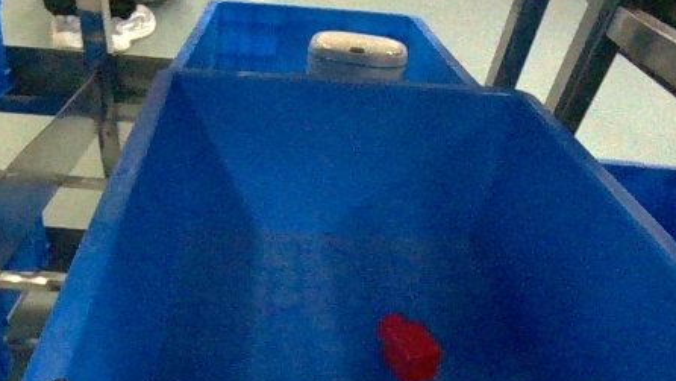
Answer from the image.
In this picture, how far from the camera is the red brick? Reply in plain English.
I'd say 48.5 cm.

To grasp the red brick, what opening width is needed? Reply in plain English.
I'd say 4.6 cm.

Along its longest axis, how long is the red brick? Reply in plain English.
That's around 6.4 cm.

